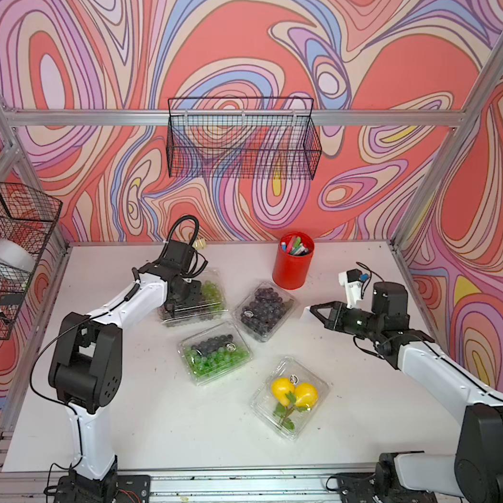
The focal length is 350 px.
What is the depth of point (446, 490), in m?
0.53
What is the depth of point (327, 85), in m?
0.88
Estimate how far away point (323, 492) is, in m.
0.77
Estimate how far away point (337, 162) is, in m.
1.02
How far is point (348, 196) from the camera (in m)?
1.13
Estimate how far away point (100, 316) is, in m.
0.55
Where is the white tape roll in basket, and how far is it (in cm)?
(11, 253), 75.4 cm
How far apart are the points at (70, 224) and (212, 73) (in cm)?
67.9
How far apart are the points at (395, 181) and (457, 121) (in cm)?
21.3
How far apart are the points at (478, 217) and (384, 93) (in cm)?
39.5
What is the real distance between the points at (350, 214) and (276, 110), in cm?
45.6
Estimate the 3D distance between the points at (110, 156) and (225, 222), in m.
0.42
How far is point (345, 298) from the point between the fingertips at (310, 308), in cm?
10.4
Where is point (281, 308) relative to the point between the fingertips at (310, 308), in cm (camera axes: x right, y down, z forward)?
-4.9, 1.3, 12.4
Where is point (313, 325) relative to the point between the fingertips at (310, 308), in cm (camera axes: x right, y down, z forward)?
4.9, 6.4, 15.5
